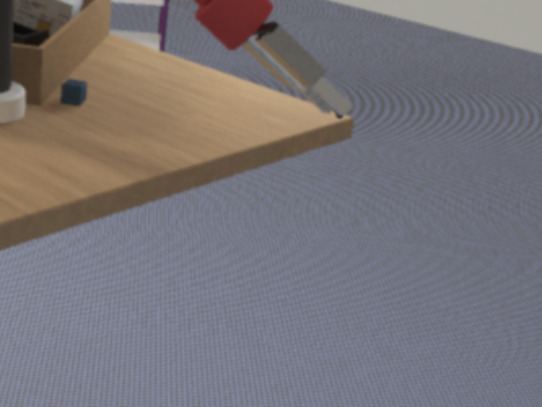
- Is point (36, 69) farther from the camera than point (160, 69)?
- no
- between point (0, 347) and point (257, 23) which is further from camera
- point (0, 347)
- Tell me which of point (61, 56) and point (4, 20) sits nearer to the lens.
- point (4, 20)
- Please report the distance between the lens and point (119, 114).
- 3.9 feet
